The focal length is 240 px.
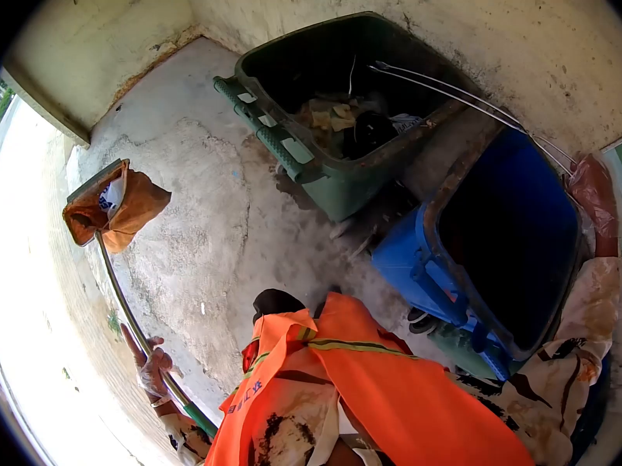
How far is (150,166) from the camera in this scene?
159.5 cm

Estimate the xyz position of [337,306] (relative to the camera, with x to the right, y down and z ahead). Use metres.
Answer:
(0.064, 0.180, 0.568)

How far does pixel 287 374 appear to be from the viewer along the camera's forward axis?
0.291m

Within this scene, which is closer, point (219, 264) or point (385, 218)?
point (219, 264)

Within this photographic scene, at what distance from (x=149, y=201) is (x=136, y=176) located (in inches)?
4.79

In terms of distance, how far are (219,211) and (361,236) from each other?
38.49 inches

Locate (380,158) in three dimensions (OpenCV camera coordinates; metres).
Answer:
(0.148, -0.162, 0.487)

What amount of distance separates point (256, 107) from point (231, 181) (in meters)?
1.142

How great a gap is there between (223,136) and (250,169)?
0.421 meters

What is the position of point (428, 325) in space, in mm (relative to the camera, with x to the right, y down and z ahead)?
(708, 566, 1256)

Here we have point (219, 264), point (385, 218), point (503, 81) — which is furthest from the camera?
point (385, 218)

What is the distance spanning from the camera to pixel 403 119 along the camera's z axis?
2.952 ft

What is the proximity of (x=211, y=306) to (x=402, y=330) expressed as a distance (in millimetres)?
1266

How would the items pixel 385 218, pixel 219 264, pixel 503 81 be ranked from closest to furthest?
pixel 503 81 → pixel 219 264 → pixel 385 218

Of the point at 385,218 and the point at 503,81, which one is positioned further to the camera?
the point at 385,218

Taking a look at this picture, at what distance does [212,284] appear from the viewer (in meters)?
1.450

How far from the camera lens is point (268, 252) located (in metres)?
1.503

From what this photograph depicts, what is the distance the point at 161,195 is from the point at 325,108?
797 mm

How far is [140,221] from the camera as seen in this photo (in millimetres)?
771

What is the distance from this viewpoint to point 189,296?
143.8 cm

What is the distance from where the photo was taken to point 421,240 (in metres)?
0.463

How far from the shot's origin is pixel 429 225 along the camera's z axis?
447 millimetres
